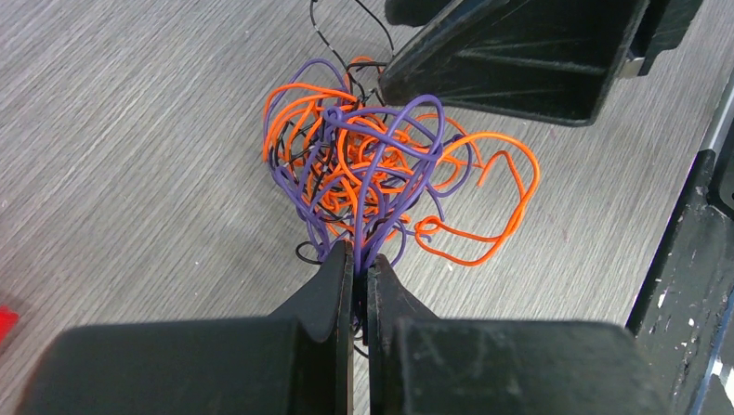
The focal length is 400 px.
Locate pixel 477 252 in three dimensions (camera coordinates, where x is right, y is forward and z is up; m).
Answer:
(0.070, 0.254, -0.029)

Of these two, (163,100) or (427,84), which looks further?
(163,100)

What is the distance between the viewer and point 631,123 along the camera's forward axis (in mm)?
301

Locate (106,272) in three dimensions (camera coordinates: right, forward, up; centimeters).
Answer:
(-13.4, 20.5, -3.3)

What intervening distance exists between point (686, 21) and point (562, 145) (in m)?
0.161

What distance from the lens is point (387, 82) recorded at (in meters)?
0.153

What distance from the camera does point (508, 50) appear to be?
0.455 feet

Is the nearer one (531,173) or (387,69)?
(387,69)

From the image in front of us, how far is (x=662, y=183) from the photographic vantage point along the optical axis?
0.977 ft

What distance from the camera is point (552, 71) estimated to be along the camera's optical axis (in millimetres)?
141

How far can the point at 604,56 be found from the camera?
129 millimetres

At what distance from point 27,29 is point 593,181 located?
1.178ft

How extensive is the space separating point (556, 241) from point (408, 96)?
0.172 meters

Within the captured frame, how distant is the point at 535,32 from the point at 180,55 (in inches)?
7.66

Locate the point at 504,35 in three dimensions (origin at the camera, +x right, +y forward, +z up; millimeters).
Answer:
(46, 135, 58)

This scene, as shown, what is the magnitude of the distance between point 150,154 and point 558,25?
20.4cm

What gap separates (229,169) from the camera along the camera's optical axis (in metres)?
0.228

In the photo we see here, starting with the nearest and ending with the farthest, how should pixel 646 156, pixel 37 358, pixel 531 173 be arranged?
pixel 37 358
pixel 531 173
pixel 646 156

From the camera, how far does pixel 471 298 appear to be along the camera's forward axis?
0.247 metres

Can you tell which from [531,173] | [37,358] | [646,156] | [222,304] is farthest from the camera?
[646,156]

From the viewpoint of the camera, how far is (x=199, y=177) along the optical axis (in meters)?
0.223

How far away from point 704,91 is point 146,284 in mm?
432

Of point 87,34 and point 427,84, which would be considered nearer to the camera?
point 427,84
